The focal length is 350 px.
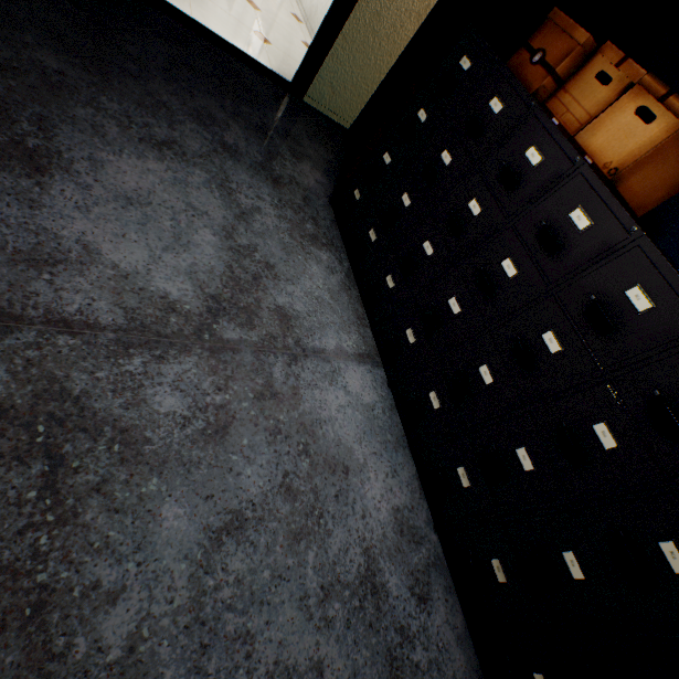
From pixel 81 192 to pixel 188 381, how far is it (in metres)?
0.96

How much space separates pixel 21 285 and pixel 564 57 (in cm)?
241

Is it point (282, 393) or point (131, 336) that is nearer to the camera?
point (131, 336)

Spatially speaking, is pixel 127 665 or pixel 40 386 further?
pixel 40 386

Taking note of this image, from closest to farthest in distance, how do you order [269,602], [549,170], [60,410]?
[60,410], [269,602], [549,170]

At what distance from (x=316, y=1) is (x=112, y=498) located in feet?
20.5

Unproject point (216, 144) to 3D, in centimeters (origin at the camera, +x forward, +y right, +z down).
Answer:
(230, -79, -126)

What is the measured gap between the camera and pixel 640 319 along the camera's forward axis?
1.25m

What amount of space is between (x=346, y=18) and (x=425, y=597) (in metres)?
4.14

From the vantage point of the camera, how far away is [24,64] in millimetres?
1692

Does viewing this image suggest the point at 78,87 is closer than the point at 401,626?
No

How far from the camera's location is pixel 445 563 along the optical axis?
170 cm

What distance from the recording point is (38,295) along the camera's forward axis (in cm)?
122

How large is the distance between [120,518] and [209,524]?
268 mm

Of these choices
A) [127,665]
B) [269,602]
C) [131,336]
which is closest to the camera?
[127,665]

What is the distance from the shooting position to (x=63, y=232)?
1392mm

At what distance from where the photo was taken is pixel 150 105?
6.87ft

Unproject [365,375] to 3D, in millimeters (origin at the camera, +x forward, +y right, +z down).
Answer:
(2042, 152, 214)

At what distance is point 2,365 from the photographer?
42.1 inches

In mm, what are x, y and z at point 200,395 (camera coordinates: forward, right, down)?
(1391, -550, 224)

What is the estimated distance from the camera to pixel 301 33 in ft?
15.2

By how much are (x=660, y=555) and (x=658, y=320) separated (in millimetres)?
773

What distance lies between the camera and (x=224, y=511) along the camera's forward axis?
1232 mm
